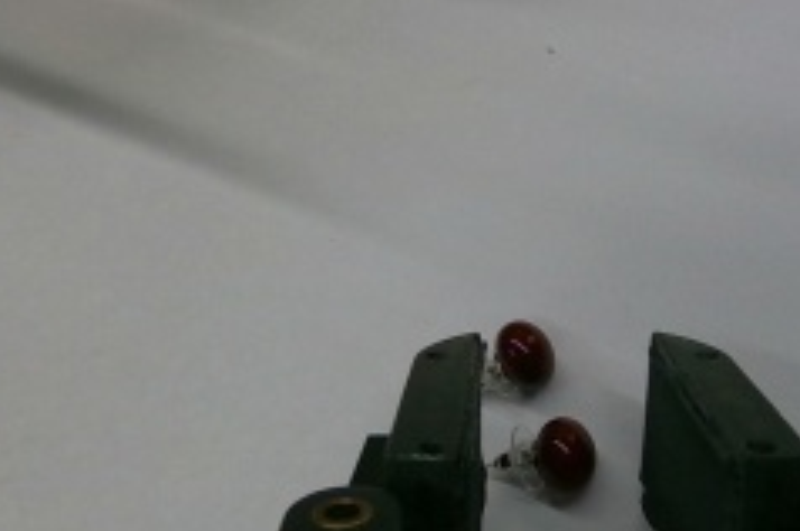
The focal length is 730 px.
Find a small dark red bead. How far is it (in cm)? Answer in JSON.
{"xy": [522, 341], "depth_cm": 11.7}
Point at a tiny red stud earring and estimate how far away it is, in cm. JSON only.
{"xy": [546, 465], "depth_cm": 11.2}
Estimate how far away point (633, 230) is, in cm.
13.7
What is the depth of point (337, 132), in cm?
16.0
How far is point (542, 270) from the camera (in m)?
0.14
